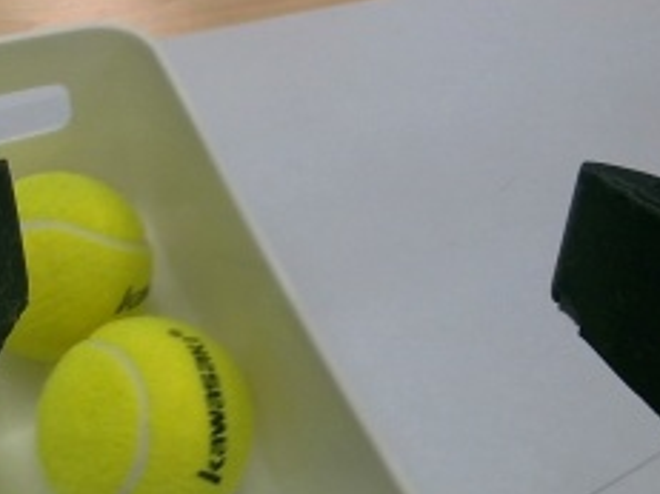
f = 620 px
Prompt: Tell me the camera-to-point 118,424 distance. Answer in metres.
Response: 0.17

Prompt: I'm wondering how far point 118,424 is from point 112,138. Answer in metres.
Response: 0.12

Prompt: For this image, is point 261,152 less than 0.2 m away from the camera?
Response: No

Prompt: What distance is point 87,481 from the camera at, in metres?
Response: 0.17

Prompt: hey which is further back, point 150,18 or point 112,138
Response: point 150,18

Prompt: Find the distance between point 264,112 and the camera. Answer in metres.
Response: 0.33

